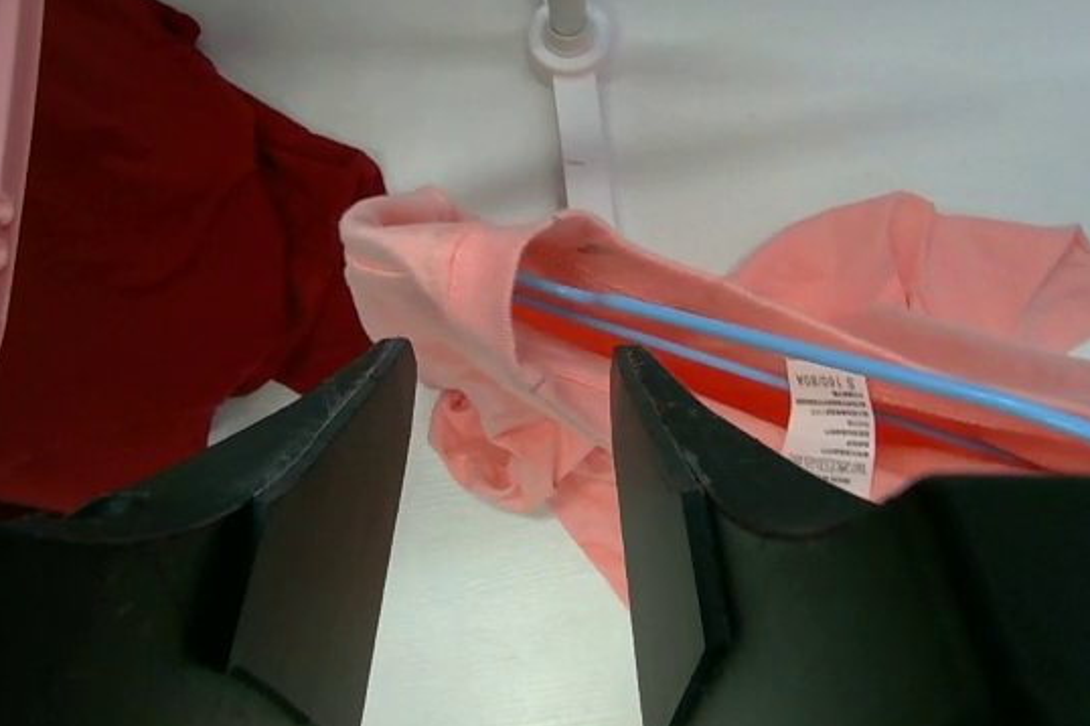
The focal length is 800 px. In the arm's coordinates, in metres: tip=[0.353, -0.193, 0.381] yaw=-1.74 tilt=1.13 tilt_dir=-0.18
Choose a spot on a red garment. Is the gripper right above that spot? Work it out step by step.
Red garment: pixel (177, 282)
Spot straight below the gripper: (520, 429)
Error right in the image ≈ -0.195 m
Error up in the image ≈ 0.078 m
Image right, in the arm's axes = (cos(yaw), sin(yaw)) = (cos(-1.74), sin(-1.74)) = (-0.168, -0.986)
Image up, in the arm's axes = (-sin(yaw), cos(yaw)) = (0.986, -0.168)
Move = error right × image right + error up × image up = -0.195 × (-0.168, -0.986) + 0.078 × (0.986, -0.168) = (0.110, 0.179) m
New position = tip + move = (0.353, -0.193) + (0.110, 0.179) = (0.463, -0.014) m
Distance to move = √(0.110² + 0.179²) = 0.210 m
Lined up (within 0.02 m)? 0.210 ≥ 0.02, so no
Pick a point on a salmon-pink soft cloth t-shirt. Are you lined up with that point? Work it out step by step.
Salmon-pink soft cloth t-shirt: pixel (890, 278)
Spot straight below the gripper: (520, 429)
Error right in the image ≈ 0.235 m
Error up in the image ≈ 0.095 m
Image right, in the arm's axes = (cos(yaw), sin(yaw)) = (cos(-1.74), sin(-1.74)) = (-0.168, -0.986)
Image up, in the arm's axes = (-sin(yaw), cos(yaw)) = (0.986, -0.168)
Move = error right × image right + error up × image up = 0.235 × (-0.168, -0.986) + 0.095 × (0.986, -0.168) = (0.054, -0.248) m
New position = tip + move = (0.353, -0.193) + (0.054, -0.248) = (0.407, -0.441) m
Distance to move = √(0.054² + (-0.248)²) = 0.254 m
Lined up (within 0.02 m)? 0.254 ≥ 0.02, so no
